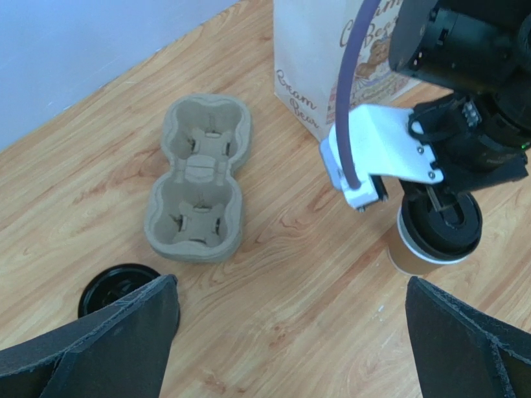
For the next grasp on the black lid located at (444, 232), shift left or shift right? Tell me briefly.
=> The black lid located at (444, 232)? right.
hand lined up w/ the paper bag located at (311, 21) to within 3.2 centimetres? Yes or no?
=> no
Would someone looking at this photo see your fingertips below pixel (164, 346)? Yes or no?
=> No.
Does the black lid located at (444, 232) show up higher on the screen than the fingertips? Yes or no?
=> Yes.
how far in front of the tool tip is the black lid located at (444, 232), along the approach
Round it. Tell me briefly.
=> Around 18 centimetres forward.
